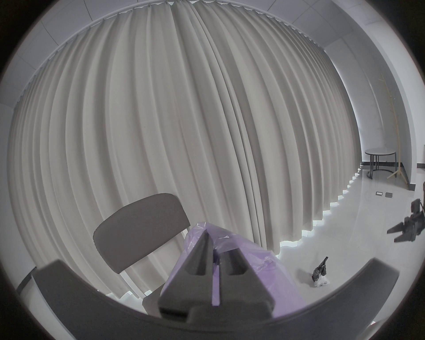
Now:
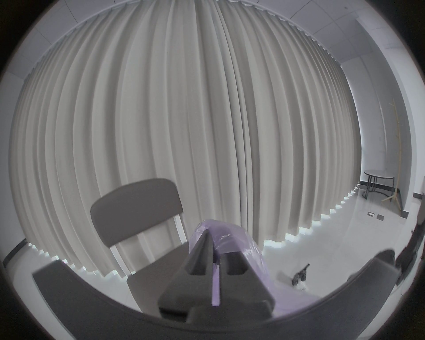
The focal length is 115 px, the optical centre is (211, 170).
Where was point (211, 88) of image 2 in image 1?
[200, 91]
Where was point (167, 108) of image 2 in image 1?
[157, 118]
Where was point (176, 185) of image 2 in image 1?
[178, 197]
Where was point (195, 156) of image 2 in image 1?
[194, 163]
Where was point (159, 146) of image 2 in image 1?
[155, 158]
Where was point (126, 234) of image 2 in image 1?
[133, 256]
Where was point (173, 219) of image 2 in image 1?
[182, 234]
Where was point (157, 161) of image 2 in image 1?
[156, 175]
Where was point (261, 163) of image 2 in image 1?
[263, 160]
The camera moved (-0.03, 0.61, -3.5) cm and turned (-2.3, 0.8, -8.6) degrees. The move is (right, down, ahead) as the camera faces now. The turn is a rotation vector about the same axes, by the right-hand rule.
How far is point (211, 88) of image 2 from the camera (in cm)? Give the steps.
Same point in image 1: (200, 91)
Lens distortion: too large to triangulate
Depth: about 58.1 cm
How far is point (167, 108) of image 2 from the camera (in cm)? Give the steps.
Same point in image 1: (157, 118)
Lens distortion: too large to triangulate
Depth: about 51.1 cm
